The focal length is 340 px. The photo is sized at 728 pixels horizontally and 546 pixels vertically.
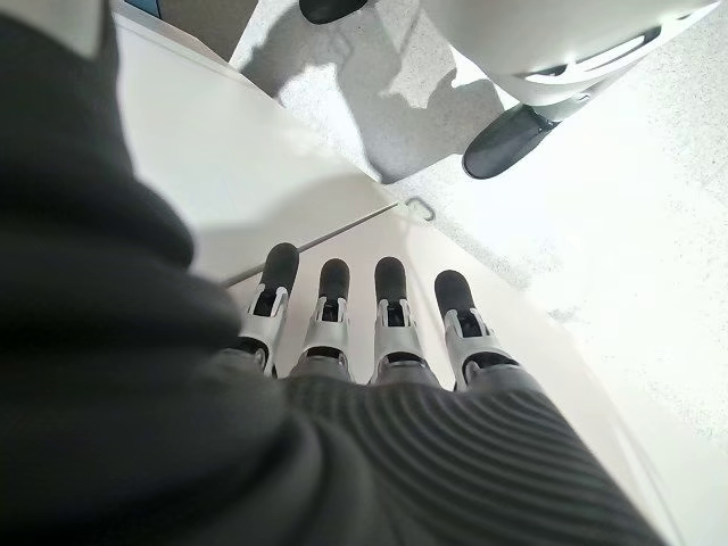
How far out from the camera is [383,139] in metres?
0.510

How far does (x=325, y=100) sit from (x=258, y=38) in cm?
14.2

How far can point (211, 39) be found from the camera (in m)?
0.532

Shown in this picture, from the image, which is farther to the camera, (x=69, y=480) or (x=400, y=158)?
(x=400, y=158)

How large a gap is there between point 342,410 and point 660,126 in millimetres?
609

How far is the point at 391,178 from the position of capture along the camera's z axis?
52.6 centimetres

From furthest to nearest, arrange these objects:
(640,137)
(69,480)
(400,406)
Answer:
(640,137)
(400,406)
(69,480)

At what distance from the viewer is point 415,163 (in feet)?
1.668

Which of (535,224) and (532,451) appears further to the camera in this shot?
(535,224)

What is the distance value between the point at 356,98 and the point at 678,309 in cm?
54.0

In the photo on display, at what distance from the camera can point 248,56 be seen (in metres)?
0.530

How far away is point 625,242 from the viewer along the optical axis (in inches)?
18.43

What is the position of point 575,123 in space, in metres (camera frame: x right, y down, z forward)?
(0.333, -0.213, 0.467)

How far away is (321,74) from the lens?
0.506m

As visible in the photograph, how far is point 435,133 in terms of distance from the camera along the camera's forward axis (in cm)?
48.9

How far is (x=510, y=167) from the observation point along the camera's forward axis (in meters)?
0.499

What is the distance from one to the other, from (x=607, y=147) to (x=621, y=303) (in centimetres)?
21.9

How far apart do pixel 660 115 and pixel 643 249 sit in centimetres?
17.7

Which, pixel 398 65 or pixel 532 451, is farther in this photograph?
pixel 398 65

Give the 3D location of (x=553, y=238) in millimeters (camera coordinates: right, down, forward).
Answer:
(321, -57, 498)

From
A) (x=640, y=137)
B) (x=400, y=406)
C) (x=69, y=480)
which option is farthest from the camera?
(x=640, y=137)

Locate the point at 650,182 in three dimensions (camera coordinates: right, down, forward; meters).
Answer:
(0.424, -0.127, 0.450)

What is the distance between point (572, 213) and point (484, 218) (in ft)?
0.384
